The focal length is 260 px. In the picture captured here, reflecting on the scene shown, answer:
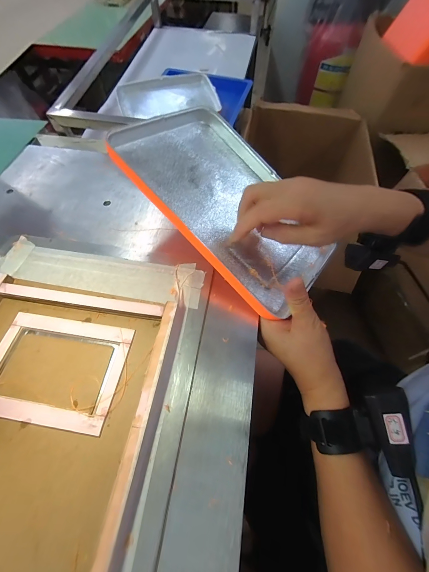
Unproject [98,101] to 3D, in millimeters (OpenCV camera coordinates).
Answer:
(-526, -829, 1153)

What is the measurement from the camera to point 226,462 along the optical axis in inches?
7.95

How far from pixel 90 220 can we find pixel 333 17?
4.671 ft

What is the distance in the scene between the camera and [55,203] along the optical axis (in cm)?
35.2

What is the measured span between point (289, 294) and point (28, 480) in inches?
10.31

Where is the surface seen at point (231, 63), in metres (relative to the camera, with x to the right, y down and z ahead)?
(0.063, -0.844, 0.981)

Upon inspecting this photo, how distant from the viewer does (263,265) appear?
0.985 ft

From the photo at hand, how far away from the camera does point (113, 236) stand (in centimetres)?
32.3

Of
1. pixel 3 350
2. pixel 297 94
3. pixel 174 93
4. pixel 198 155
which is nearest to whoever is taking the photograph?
pixel 3 350

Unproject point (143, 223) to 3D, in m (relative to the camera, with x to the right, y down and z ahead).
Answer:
(-0.093, -0.082, 0.334)

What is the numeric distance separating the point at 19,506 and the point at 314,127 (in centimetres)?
120.4

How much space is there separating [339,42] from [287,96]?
33.7cm

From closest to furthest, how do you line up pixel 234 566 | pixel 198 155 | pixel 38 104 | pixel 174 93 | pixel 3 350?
pixel 234 566, pixel 3 350, pixel 198 155, pixel 174 93, pixel 38 104

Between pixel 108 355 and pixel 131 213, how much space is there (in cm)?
19.2

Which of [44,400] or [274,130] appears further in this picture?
[274,130]

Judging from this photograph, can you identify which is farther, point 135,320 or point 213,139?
point 213,139

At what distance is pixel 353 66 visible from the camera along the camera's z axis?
1135 millimetres

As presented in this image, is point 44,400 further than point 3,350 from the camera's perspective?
No

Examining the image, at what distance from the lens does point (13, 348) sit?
0.807ft

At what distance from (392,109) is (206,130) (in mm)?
860

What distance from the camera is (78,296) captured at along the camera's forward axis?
0.263 m

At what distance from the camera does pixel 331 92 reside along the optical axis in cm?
125.4

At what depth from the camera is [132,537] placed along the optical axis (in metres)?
0.175
